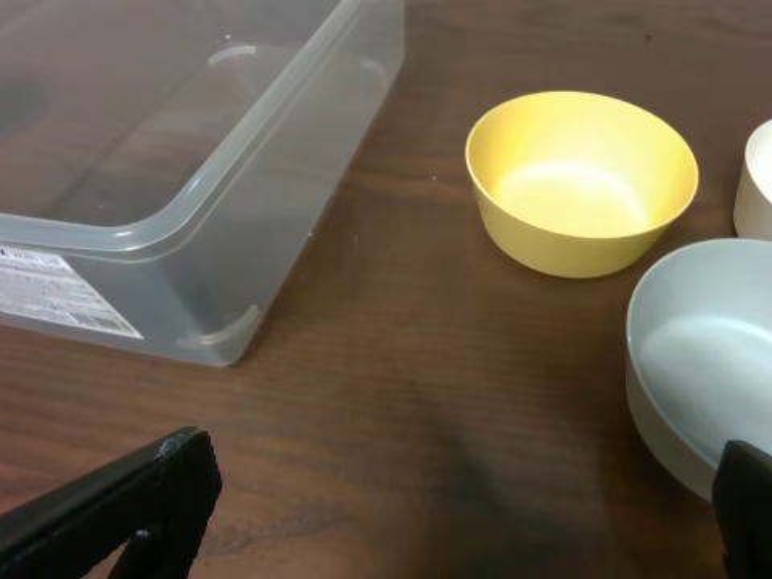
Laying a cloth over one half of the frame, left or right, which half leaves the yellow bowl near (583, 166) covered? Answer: Right
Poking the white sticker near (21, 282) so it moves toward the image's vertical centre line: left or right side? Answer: Left
